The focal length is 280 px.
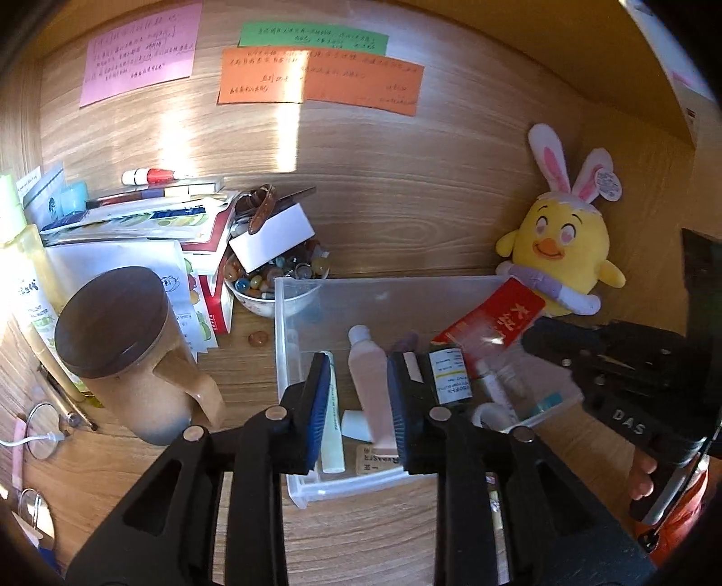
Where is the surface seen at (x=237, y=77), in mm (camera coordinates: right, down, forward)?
(-118, -205, 186)

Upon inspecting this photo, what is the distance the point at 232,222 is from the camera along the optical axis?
0.231 metres

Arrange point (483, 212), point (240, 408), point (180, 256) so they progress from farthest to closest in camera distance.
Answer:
point (483, 212), point (240, 408), point (180, 256)

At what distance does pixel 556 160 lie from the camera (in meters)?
0.289

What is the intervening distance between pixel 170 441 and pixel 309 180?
283 mm

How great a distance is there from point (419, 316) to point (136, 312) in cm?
24.4

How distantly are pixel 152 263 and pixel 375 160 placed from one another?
0.245 metres

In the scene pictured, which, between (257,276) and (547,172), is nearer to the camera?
(257,276)

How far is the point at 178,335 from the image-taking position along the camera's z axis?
0.486ft

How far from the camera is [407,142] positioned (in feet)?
0.916

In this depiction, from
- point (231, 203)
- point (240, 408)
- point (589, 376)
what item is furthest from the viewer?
point (231, 203)

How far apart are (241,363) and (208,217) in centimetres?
13.6

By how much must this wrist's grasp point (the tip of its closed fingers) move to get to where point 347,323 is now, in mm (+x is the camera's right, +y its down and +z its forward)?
(-13, -4, 134)

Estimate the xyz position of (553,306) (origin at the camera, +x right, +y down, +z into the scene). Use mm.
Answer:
(257, 20, 305)

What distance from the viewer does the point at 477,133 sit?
286 millimetres

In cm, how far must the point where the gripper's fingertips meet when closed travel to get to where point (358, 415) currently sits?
8.1

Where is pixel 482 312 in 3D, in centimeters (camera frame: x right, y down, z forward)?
(12.6, 2.1, 26.8)

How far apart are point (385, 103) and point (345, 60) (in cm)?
6.4

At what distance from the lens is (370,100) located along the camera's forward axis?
238 millimetres

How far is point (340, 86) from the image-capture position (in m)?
0.221

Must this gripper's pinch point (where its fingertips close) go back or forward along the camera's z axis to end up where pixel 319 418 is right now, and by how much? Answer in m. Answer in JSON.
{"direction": "back", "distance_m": 0.046}

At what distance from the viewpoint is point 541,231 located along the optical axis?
1.034 feet

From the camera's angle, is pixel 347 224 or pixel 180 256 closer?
pixel 180 256

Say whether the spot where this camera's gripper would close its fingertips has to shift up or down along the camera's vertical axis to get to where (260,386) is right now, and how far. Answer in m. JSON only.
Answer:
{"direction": "down", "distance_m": 0.048}

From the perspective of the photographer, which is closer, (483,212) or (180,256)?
(180,256)

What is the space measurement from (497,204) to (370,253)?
20.9cm

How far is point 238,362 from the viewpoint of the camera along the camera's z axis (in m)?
0.235
